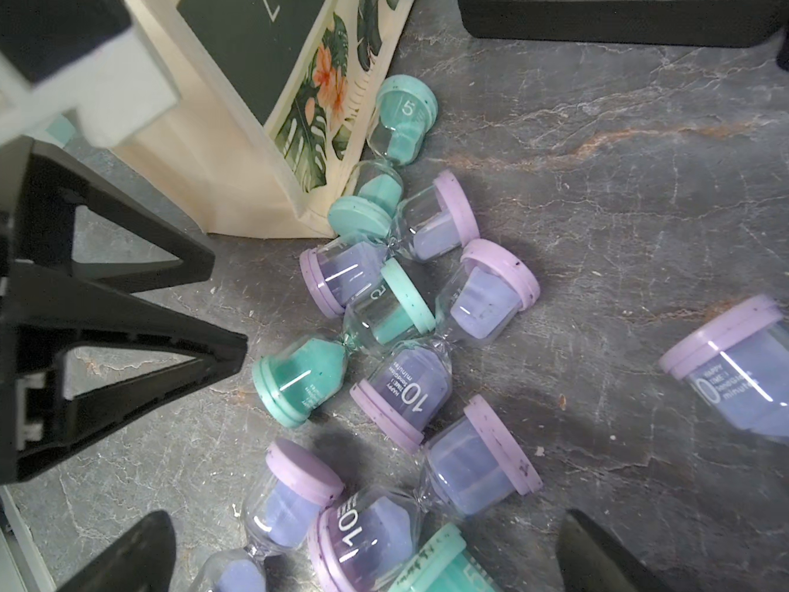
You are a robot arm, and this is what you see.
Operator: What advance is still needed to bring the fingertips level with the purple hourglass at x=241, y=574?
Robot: about 0.058 m
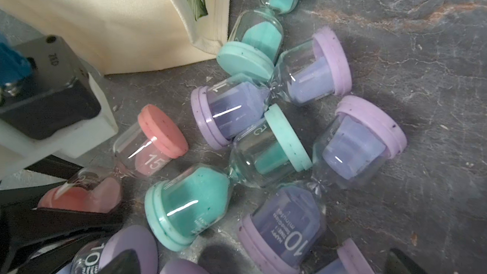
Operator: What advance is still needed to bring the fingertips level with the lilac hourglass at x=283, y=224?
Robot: about 0.034 m
